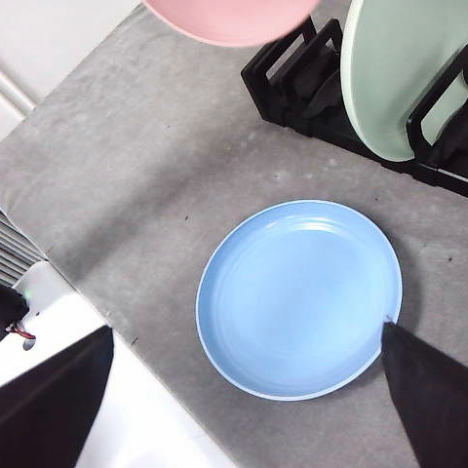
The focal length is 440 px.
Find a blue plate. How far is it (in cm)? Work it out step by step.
Position in the image: (299, 292)
Opposite edges: (250, 392), (345, 207)
Apparent size = √((345 − 250)² + (392 − 207)²) = 208 px
Actual size ≈ 19.7 cm
Distance from the camera = focal length × actual size / apparent size = 440 × 19.7 / 208 = 41.7 cm
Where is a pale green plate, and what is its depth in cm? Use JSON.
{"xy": [401, 43], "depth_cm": 39.3}
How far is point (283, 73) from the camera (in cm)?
50.1
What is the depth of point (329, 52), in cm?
52.6
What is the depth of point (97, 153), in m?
0.69
